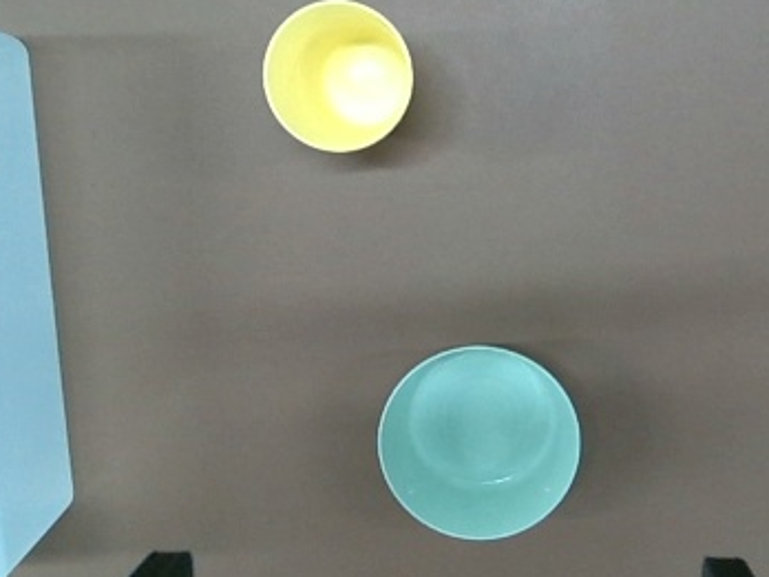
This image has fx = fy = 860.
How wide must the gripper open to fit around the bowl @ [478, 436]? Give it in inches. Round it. around 5 inches
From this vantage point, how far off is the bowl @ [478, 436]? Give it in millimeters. around 546 millimeters
